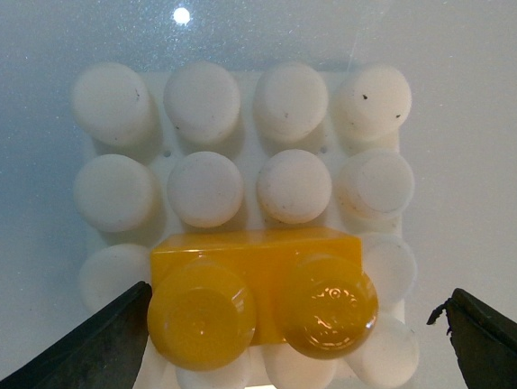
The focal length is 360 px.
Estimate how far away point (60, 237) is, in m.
0.143
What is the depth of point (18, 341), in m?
0.142
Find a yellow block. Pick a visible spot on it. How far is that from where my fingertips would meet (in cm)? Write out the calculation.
Where the fingertips would meet: at (298, 297), depth ≈ 10.2 cm
Yellow block: at (232, 291), depth ≈ 8.5 cm
Ahead = object depth − fingertip depth = 8.5 − 10.2 = -1.7 cm
Right of the fingertips ≈ -1.7 cm
Down from the fingertips ≈ -0.5 cm
Distance = √(ahead² + right² + down²) = √((-1.7)² + (-1.7)² + (-0.5)²) = 2.5 cm
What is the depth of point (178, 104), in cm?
11.5
